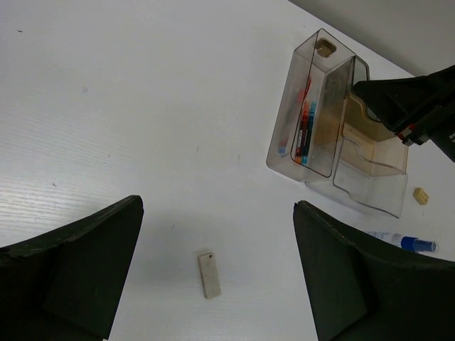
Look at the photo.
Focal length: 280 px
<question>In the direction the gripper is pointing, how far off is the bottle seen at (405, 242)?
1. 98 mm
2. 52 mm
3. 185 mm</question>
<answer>1.</answer>
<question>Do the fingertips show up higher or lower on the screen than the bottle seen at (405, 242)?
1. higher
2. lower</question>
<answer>1.</answer>
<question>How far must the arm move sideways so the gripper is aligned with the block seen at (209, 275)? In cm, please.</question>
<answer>1.7 cm left</answer>
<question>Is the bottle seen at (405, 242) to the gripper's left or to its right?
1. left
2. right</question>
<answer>2.</answer>
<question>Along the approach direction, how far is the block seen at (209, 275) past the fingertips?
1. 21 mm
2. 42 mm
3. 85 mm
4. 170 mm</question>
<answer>2.</answer>
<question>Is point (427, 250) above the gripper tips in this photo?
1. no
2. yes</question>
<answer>1.</answer>
